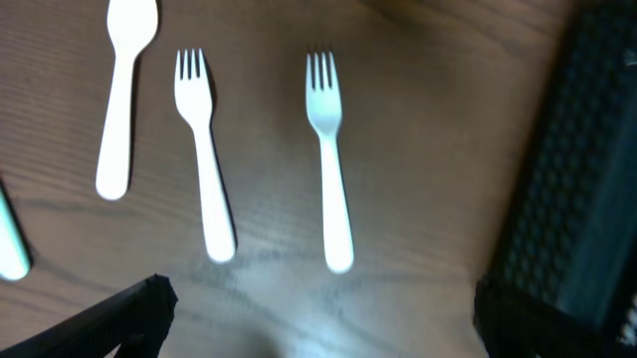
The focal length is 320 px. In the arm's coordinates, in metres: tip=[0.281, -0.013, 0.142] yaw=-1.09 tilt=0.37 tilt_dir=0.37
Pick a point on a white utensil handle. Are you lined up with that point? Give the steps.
White utensil handle: at (336, 230)
Where the gripper would land: (310, 205)
Gap right in the picture ≈ 0.020 m
Gap up in the picture ≈ -0.020 m
Picture right, in the arm's axes = (cos(yaw), sin(yaw)) = (cos(-1.09), sin(-1.09)) = (0.462, -0.887)
Picture up, in the arm's axes = (-sin(yaw), cos(yaw)) = (0.887, 0.462)
Move = gap right · picture right + gap up · picture up = 0.020 · (0.462, -0.887) + (-0.020) · (0.887, 0.462) = (-0.009, -0.027) m
New position = tip + move = (0.281, -0.013) + (-0.009, -0.027) = (0.272, -0.040) m
Length of the move = √((-0.009)² + (-0.027)²) = 0.028 m
Lined up (within 0.02 m)? 0.028 ≥ 0.02, so no
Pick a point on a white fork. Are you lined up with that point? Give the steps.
White fork: at (193, 98)
Where the gripper would land: (310, 205)
Gap right in the picture ≈ -0.085 m
Gap up in the picture ≈ 0.077 m
Picture right, in the arm's axes = (cos(yaw), sin(yaw)) = (cos(-1.09), sin(-1.09)) = (0.462, -0.887)
Picture up, in the arm's axes = (-sin(yaw), cos(yaw)) = (0.887, 0.462)
Move = gap right · picture right + gap up · picture up = -0.085 · (0.462, -0.887) + 0.077 · (0.887, 0.462) = (0.029, 0.111) m
New position = tip + move = (0.281, -0.013) + (0.029, 0.111) = (0.310, 0.098) m
Length of the move = √(0.029² + 0.111²) = 0.115 m
Lined up (within 0.02 m)? 0.115 ≥ 0.02, so no
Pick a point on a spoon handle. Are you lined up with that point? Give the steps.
Spoon handle: at (113, 162)
Where the gripper would land: (310, 205)
Gap right in the picture ≈ -0.147 m
Gap up in the picture ≈ 0.032 m
Picture right, in the arm's axes = (cos(yaw), sin(yaw)) = (cos(-1.09), sin(-1.09)) = (0.462, -0.887)
Picture up, in the arm's axes = (-sin(yaw), cos(yaw)) = (0.887, 0.462)
Move = gap right · picture right + gap up · picture up = -0.147 · (0.462, -0.887) + 0.032 · (0.887, 0.462) = (-0.040, 0.145) m
New position = tip + move = (0.281, -0.013) + (-0.040, 0.145) = (0.241, 0.132) m
Length of the move = √((-0.040)² + 0.145²) = 0.150 m
Lined up (within 0.02 m)? 0.150 ≥ 0.02, so no
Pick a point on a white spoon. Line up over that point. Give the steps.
White spoon: at (131, 20)
Where the gripper would land: (310, 205)
Gap right in the picture ≈ -0.127 m
Gap up in the picture ≈ 0.132 m
Picture right, in the arm's axes = (cos(yaw), sin(yaw)) = (cos(-1.09), sin(-1.09)) = (0.462, -0.887)
Picture up, in the arm's axes = (-sin(yaw), cos(yaw)) = (0.887, 0.462)
Move = gap right · picture right + gap up · picture up = -0.127 · (0.462, -0.887) + 0.132 · (0.887, 0.462) = (0.058, 0.174) m
New position = tip + move = (0.281, -0.013) + (0.058, 0.174) = (0.339, 0.161) m
Length of the move = √(0.058² + 0.174²) = 0.183 m
Lined up already (within 0.02 m)? 0.183 ≥ 0.02, so no
